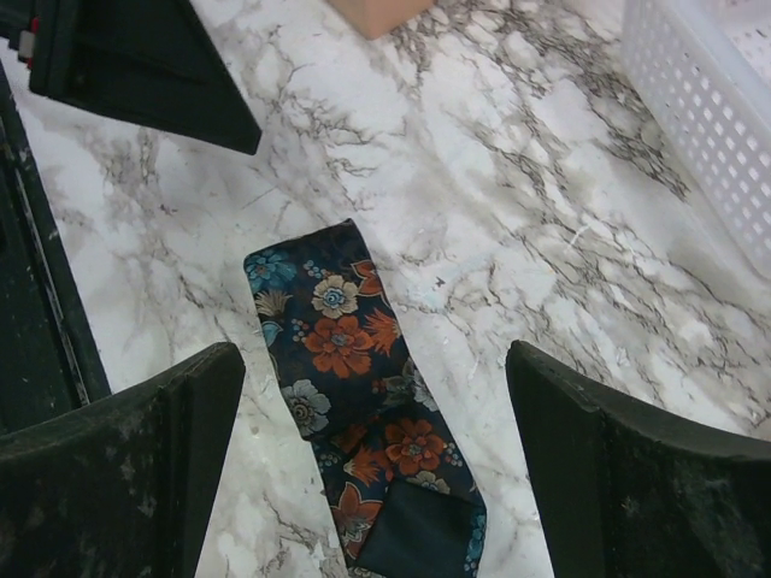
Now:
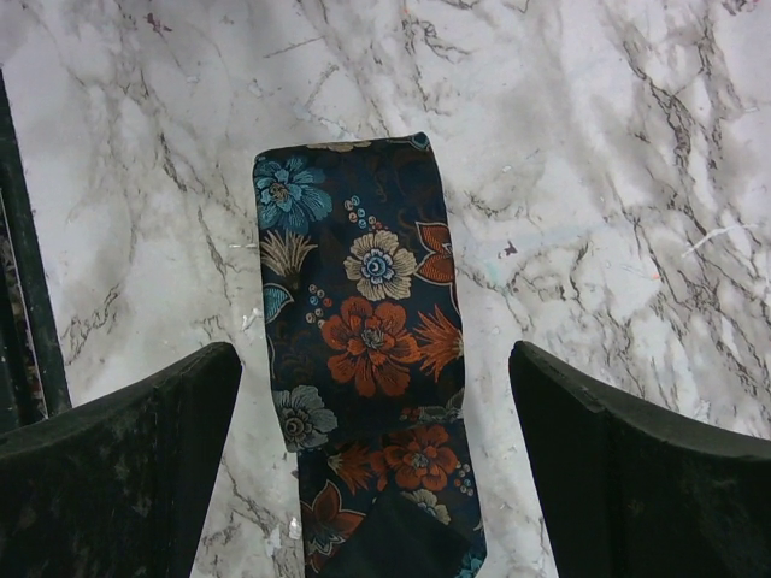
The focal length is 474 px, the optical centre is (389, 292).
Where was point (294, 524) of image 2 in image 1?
[331, 535]
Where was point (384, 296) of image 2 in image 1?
[342, 313]
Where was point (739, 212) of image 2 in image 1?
[593, 212]
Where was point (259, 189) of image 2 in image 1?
[249, 272]
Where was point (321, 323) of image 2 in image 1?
[303, 339]
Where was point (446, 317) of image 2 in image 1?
[383, 313]
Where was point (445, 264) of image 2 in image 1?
[374, 282]
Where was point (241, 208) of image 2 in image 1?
[244, 308]
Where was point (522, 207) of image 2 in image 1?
[439, 252]
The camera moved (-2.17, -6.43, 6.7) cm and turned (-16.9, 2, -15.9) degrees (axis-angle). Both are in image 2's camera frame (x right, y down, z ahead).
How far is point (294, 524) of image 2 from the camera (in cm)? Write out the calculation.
Match in image 1: (331, 535)
Lens distortion: small
Corrected for the turn = (331, 535) rotated by (16.9, -2, 15.9) degrees = (280, 356)
Shift in y = 356 - 524 = -168 px
Pixels from centre = 356 - 292 = 64 px
Depth = (focal length · move down - pixels from centre · move ahead) / shift = (474 · (-6.43) - 64 · 6.7) / (-168) = (-3047.82 - 428.8) / (-168) = -3476.62 / (-168) = 20.7 cm
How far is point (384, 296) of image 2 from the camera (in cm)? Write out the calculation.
Match in image 1: (342, 313)
Lens distortion: small
Corrected for the turn = (342, 313) rotated by (16.9, -2, 15.9) degrees = (339, 155)
Shift in y = 155 - 296 = -141 px
Pixels from centre = 155 - 292 = -137 px
Depth = (focal length · move down - pixels from centre · move ahead) / shift = (474 · (-6.43) - (-137) · 6.7) / (-141) = (-3047.82 - (-917.9)) / (-141) = -2129.92 / (-141) = 15.1 cm
